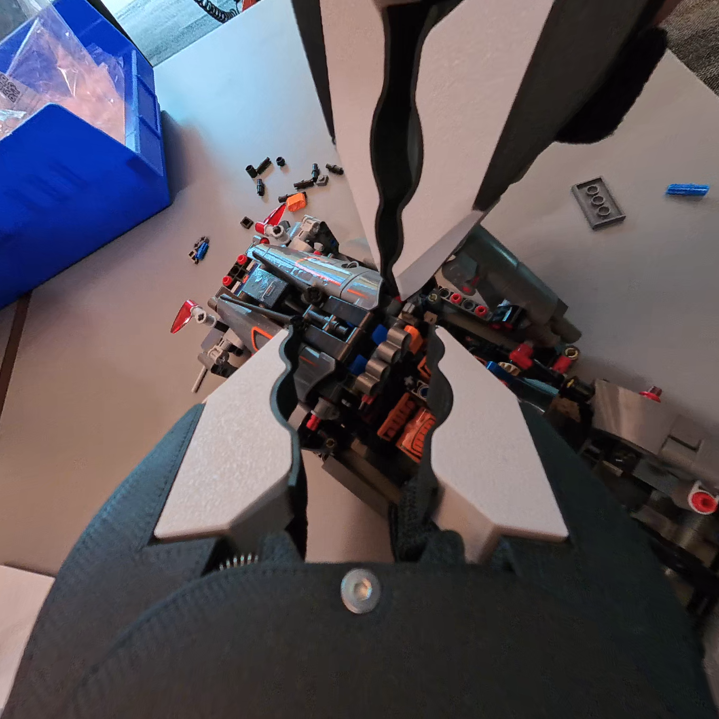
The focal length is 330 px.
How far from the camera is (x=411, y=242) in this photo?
11.4 centimetres

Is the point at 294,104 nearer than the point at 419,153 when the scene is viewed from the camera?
No

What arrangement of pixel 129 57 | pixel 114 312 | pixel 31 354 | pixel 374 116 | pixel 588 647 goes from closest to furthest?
pixel 588 647, pixel 374 116, pixel 114 312, pixel 31 354, pixel 129 57

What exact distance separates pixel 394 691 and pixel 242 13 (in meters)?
0.630

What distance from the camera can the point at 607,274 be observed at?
0.171 metres

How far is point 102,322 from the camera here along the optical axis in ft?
0.986

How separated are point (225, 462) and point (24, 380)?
0.368 meters

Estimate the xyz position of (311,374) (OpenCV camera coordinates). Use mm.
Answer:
(-20, 6, 140)

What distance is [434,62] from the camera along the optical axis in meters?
0.075

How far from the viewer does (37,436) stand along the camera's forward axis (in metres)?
0.277

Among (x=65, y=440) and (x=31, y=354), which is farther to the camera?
(x=31, y=354)

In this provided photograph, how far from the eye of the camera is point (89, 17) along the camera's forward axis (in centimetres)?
33.9

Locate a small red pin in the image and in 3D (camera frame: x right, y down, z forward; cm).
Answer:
[456,299], at (4.6, -2.8, 15.2)

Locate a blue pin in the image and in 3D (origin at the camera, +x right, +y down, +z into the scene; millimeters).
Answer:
(687, 189), at (171, -88, 168)

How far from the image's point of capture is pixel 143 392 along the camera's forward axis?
0.834ft

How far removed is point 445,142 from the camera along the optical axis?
85 mm

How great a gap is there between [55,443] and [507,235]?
37.2cm

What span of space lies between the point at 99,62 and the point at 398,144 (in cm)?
45.1

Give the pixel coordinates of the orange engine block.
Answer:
(418,434)

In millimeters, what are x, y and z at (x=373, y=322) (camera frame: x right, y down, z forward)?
(6, -16, 141)
